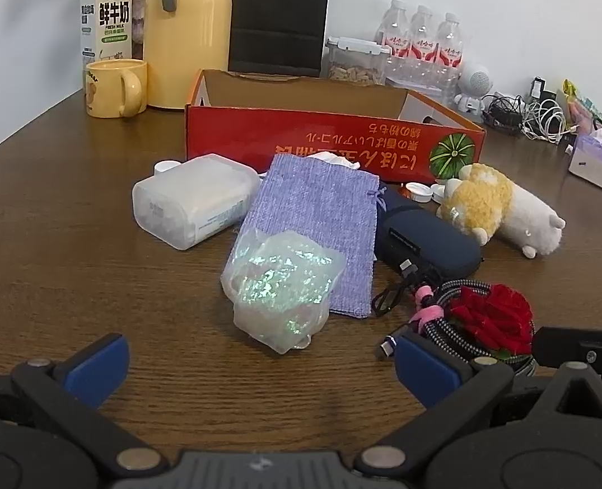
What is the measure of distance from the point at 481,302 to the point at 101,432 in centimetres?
23.5

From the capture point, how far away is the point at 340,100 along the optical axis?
615 millimetres

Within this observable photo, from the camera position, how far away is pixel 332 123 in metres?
0.40

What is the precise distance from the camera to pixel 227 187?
1.025ft

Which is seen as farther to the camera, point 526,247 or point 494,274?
point 526,247

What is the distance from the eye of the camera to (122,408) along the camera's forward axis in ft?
0.59

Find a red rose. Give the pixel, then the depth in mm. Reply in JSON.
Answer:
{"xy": [497, 316], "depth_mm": 238}

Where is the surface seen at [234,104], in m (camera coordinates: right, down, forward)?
(-0.096, -0.208, 0.592)

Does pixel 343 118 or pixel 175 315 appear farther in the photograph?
pixel 343 118

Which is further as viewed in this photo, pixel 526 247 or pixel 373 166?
pixel 373 166

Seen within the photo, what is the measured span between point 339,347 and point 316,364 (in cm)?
2.0

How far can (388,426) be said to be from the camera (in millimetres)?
195

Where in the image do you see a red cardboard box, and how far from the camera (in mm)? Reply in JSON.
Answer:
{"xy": [321, 142], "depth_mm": 410}

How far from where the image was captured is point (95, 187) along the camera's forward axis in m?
0.36

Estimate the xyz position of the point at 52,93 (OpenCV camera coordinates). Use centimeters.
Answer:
(-56.1, -34.6, 78.8)

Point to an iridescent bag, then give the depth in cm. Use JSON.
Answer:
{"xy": [281, 291], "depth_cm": 20.4}

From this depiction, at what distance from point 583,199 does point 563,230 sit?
0.587 ft

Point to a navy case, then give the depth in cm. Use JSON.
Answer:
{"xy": [424, 238], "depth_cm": 30.5}

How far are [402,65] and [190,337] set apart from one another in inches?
30.03

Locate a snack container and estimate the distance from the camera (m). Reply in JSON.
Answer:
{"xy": [358, 59], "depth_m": 0.711}

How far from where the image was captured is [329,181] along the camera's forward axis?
338 millimetres

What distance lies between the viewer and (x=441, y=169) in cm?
45.0

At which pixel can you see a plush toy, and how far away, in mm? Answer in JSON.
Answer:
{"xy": [500, 205], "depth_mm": 345}
